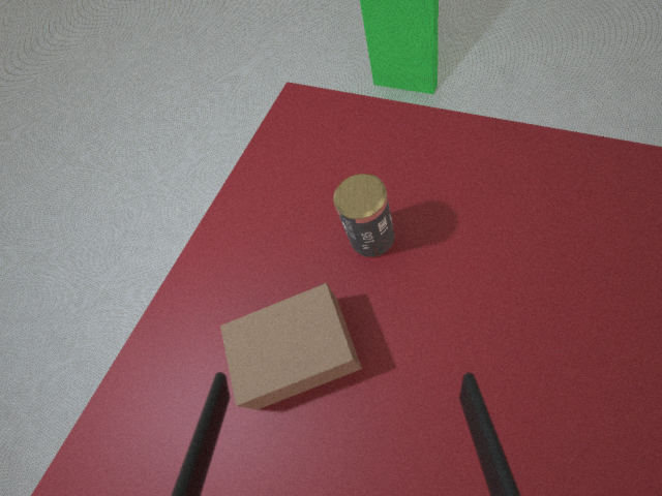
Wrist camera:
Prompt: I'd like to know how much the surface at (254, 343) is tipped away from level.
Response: 0 degrees.

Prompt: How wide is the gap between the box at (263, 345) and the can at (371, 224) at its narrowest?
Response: 7.2 cm.

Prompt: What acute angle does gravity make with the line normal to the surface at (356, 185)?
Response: 0 degrees.

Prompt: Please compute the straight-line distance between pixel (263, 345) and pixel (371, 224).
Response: 20.1 cm.

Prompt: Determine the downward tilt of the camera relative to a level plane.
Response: 61 degrees.

